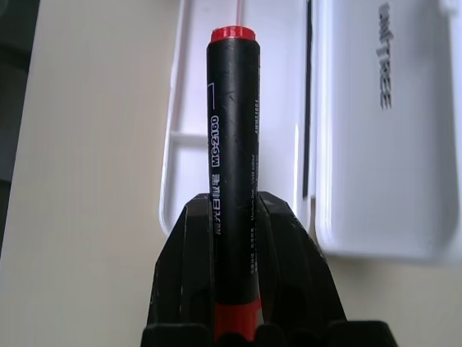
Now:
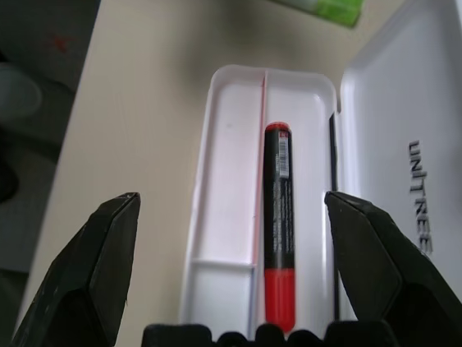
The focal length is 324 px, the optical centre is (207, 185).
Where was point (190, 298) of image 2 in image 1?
[171, 172]
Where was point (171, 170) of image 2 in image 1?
[149, 55]
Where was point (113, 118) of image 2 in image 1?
[86, 2]
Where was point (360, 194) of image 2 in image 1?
[332, 70]
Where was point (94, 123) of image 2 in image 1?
[66, 7]
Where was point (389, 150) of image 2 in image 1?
[361, 20]
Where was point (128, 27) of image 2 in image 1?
out of view
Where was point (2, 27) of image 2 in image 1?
out of view
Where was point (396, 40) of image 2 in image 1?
out of view
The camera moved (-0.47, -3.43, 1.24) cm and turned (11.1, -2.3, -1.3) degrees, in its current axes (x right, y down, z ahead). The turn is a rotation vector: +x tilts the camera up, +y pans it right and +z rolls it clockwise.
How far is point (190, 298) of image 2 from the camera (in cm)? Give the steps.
Match in image 1: (171, 172)
Lens distortion: small
With the camera's turn undone = (171, 172) rotated by (-11.1, 2.3, 1.3) degrees = (183, 234)
Disparity in y = 234 - 298 = -64 px
Pixels from centre = 234 - 185 = 49 px
Depth = (focal length · move down - pixels from centre · move ahead) / disparity = (324 · (-3.43) - 49 · 1.24) / (-64) = (-1111.32 - 60.76) / (-64) = -1172.08 / (-64) = 18.3 cm
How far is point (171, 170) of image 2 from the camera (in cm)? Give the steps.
Match in image 1: (149, 55)
Lens distortion: small
With the camera's turn undone = (149, 55) rotated by (-11.1, 2.3, 1.3) degrees = (167, 123)
Disparity in y = 123 - 170 = -47 px
Pixels from centre = 123 - 185 = -62 px
Depth = (focal length · move down - pixels from centre · move ahead) / disparity = (324 · (-3.43) - (-62) · 1.24) / (-47) = (-1111.32 - (-76.88)) / (-47) = -1034.44 / (-47) = 22.0 cm
